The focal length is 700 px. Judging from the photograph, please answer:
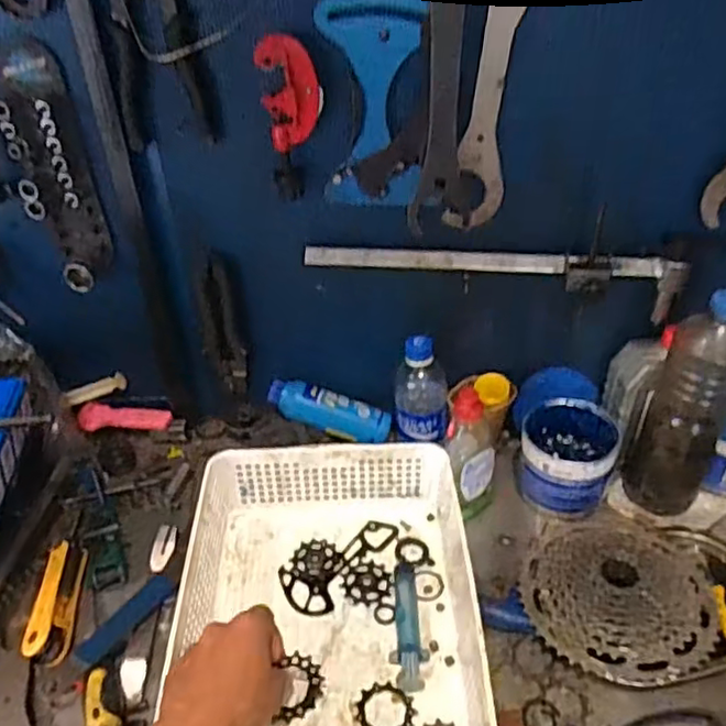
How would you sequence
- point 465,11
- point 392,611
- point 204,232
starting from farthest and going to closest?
point 204,232
point 392,611
point 465,11

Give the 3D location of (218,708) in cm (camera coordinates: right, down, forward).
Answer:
(-9.3, 22.2, 44.8)

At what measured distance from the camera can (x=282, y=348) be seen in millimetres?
840

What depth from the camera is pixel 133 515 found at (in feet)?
2.63

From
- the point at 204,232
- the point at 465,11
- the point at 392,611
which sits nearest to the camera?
the point at 465,11

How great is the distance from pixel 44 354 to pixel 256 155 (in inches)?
15.62

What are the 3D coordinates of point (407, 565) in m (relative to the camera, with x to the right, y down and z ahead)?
(0.044, 0.199, 0.685)

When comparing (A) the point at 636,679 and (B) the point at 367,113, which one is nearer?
(A) the point at 636,679

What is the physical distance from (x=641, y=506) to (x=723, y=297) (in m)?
0.27

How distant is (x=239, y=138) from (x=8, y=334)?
0.41m

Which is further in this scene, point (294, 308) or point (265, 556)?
point (294, 308)

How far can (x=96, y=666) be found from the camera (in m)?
0.63

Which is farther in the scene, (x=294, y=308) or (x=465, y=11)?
(x=294, y=308)

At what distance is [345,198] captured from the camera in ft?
2.33

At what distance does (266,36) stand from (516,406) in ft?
1.57

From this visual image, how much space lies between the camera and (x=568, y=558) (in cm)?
68.6

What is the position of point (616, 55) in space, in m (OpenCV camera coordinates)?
(0.240, -0.291, 0.662)

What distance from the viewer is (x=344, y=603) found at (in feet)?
2.18

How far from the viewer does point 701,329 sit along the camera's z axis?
659 millimetres

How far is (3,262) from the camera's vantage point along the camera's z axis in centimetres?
79.8

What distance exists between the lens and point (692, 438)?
70.4cm

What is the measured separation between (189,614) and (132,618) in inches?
4.49

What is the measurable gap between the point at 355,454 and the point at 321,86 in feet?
1.19
